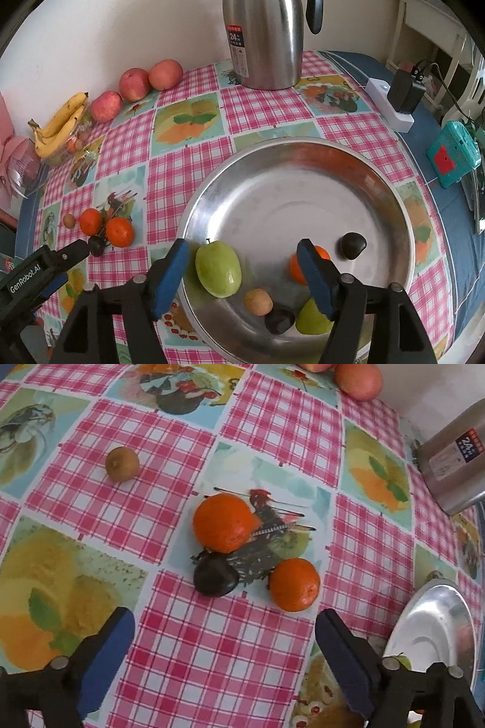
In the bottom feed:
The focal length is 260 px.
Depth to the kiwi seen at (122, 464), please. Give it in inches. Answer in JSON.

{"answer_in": 6.3}

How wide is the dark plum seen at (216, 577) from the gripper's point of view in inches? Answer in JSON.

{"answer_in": 1.0}

